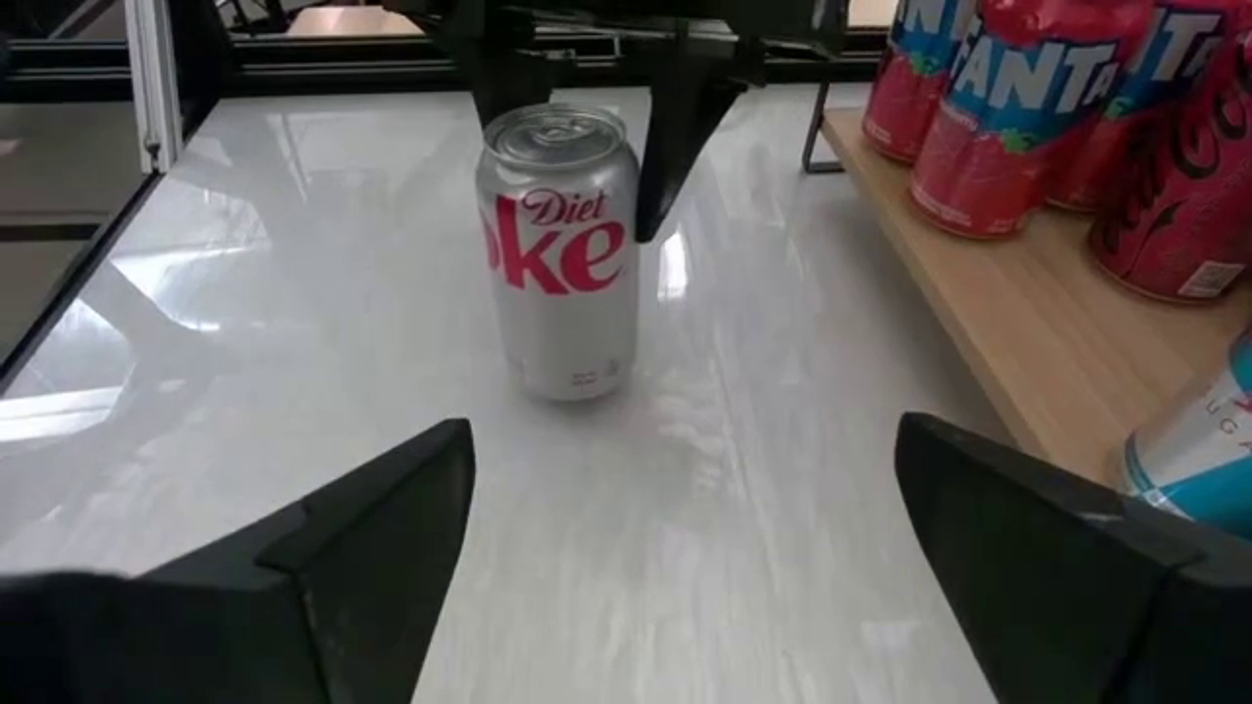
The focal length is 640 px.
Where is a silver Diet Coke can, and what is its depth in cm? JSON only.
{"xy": [562, 255], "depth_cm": 24.0}
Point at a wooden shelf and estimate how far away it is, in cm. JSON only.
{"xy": [981, 311], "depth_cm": 29.5}
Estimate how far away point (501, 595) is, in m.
0.254
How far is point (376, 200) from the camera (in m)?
0.432
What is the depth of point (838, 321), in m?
0.356
